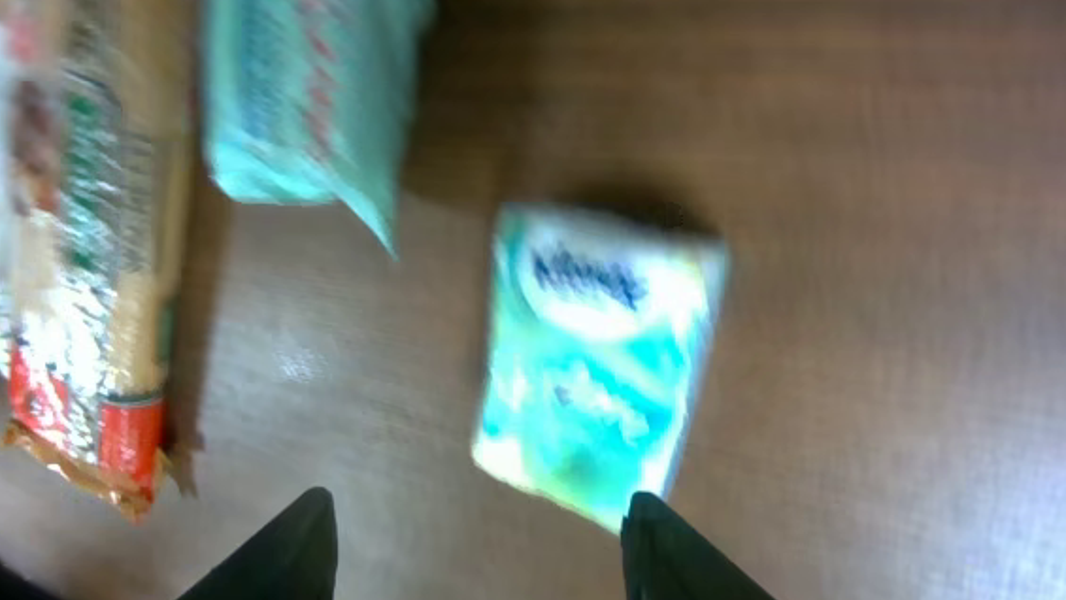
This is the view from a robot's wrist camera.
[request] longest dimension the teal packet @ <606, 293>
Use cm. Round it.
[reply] ~8 cm
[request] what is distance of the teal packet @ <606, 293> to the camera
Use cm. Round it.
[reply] ~14 cm
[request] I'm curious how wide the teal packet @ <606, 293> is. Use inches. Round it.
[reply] ~2 in
